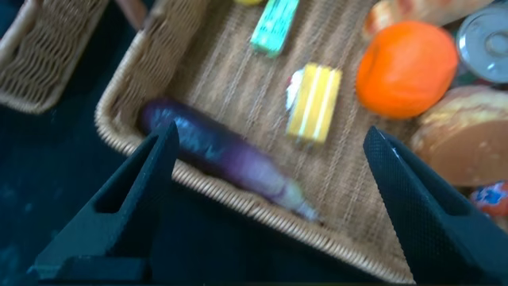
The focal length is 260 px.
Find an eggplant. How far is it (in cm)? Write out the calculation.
Position in the image: (226, 163)
Opposite edges: (142, 108), (305, 199)
Size in pixels = sqrt((305 - 142)^2 + (199 - 108)^2) = 187 px
Physical size: about 15.3 cm
Distance = focal length * physical size / size in pixels = 260 * 15.3 / 187 = 21.3 cm
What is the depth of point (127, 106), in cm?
20.4
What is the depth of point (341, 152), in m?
0.24
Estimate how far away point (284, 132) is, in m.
0.24
